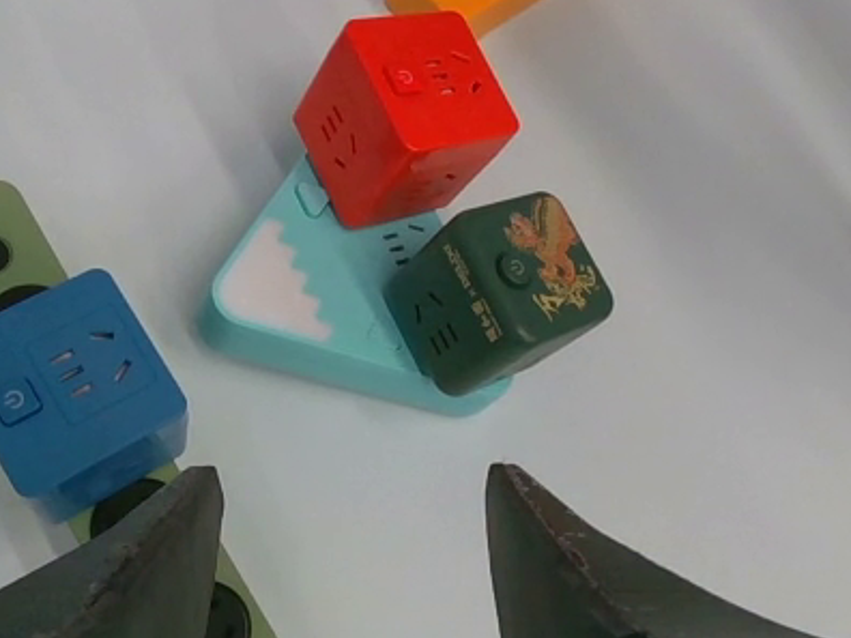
Suppose the photo is turned upside down. Does the red cube near 402,117 end up nearer the bottom than the green cube near 503,288?
[A] no
[B] yes
Answer: [B]
If this photo were turned upside down, which would then appear higher in it: the green cube near 503,288 or the red cube near 402,117?
[A] the green cube
[B] the red cube
Answer: [A]
